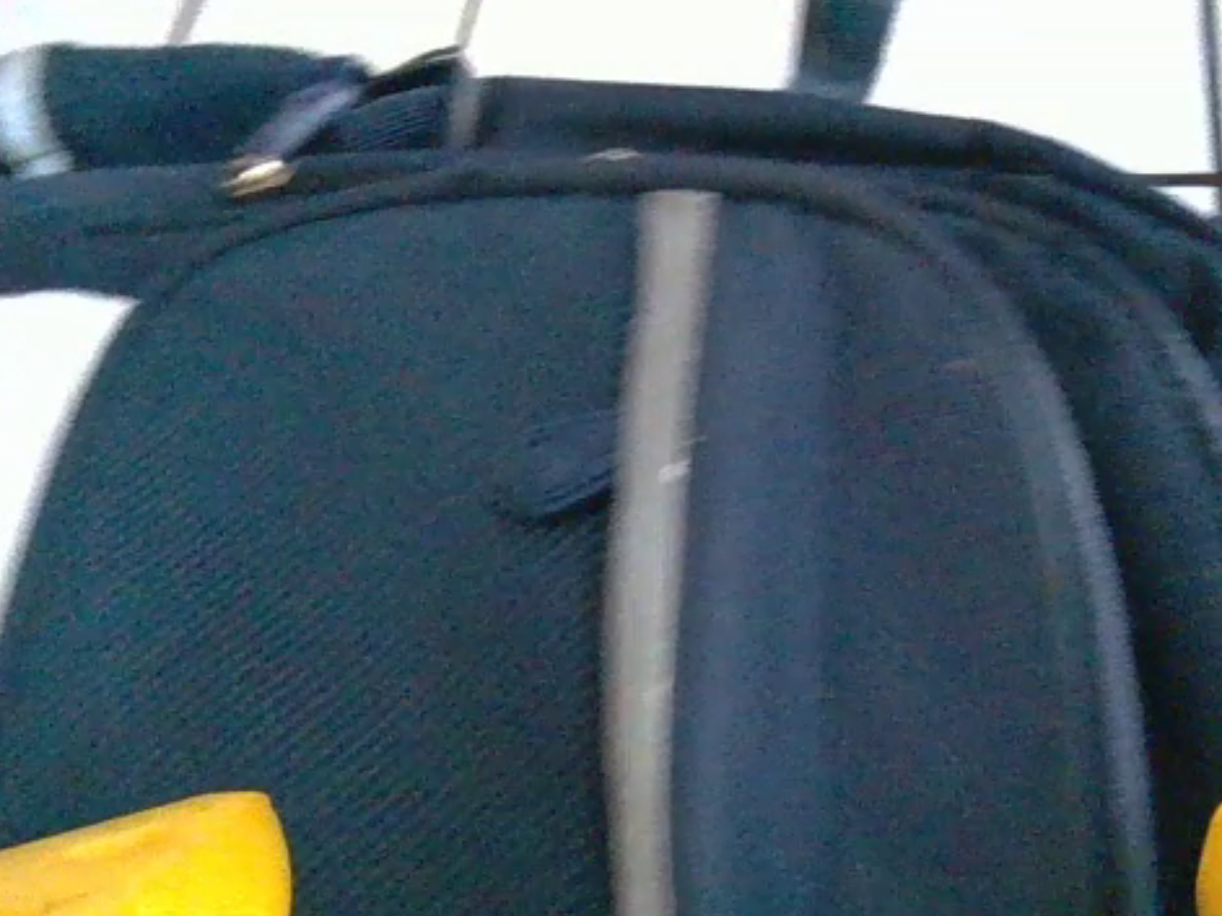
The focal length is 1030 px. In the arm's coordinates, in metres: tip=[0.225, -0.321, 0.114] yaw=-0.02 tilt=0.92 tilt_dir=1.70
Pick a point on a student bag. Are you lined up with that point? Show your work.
Student bag: at (372, 631)
Going straight down, the gripper lands at: (784, 877)
Offset right in the image ≈ -0.059 m
Offset up in the image ≈ 0.033 m
Image right, in the arm's axes = (cos(yaw), sin(yaw)) = (cos(-0.02), sin(-0.02)) = (1.000, -0.020)
Image up, in the arm's axes = (-sin(yaw), cos(yaw)) = (0.020, 1.000)
Move = offset right × image right + offset up × image up = -0.059 × (1.000, -0.020) + 0.033 × (0.020, 1.000) = (-0.058, 0.034) m
Goal = tip + move = (0.225, -0.321) + (-0.058, 0.034) = (0.167, -0.287) m
Distance to move = √((-0.058)² + 0.034²) = 0.067 m
Lined up (within 0.02 m)? 0.067 ≥ 0.02, so no
